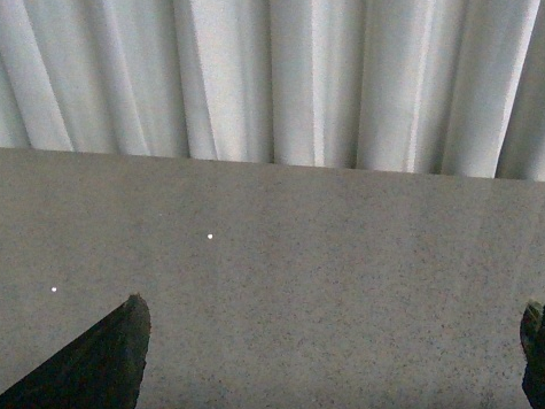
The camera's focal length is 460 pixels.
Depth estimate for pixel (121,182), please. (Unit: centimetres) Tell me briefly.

It's roughly 68.6 centimetres from the lens.

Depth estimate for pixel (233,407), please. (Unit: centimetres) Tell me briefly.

It's roughly 34.1 centimetres from the lens.

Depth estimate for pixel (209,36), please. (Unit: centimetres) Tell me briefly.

It's roughly 60.9 centimetres from the lens.

